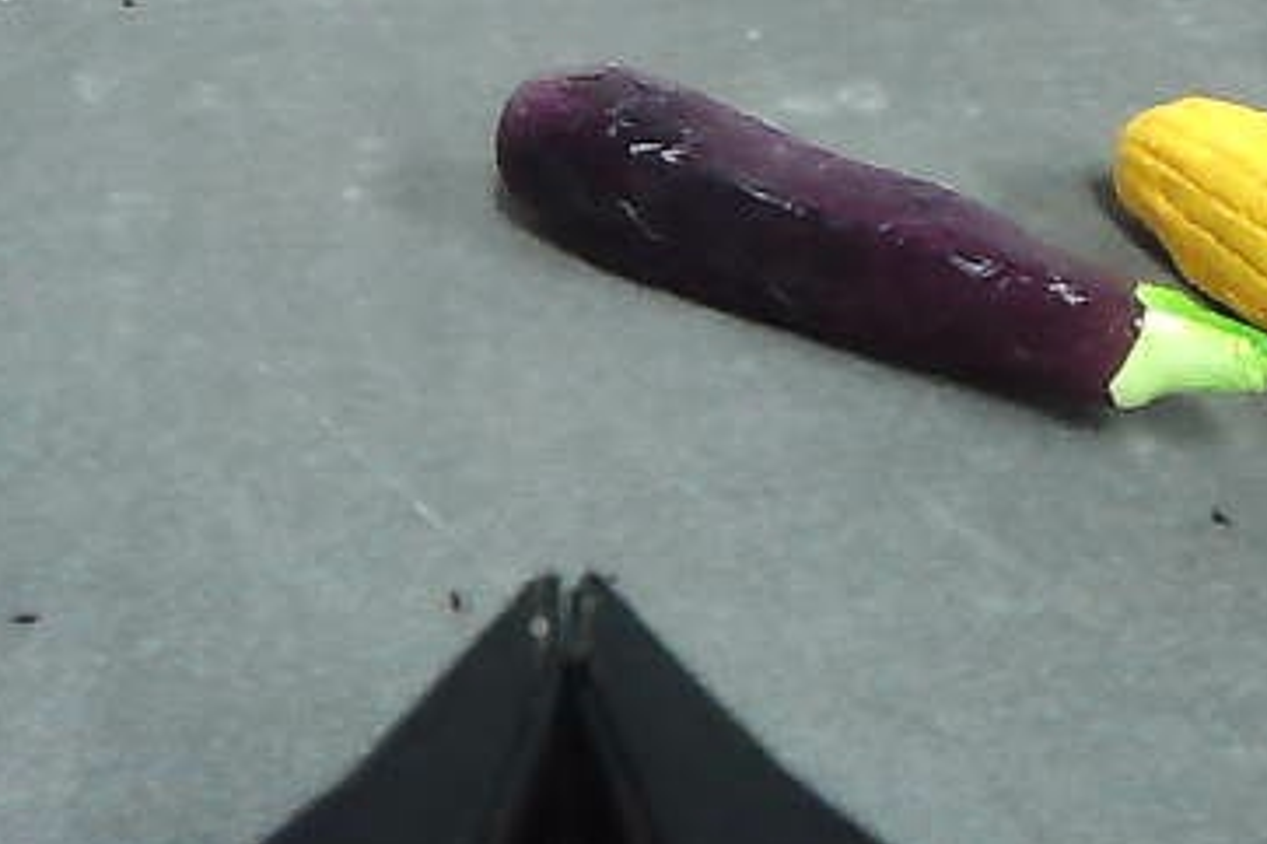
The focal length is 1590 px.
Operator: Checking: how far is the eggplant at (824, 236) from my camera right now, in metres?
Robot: 0.328 m
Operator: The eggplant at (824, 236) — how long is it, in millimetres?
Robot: 159 mm
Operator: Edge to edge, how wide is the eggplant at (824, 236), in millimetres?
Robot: 39 mm
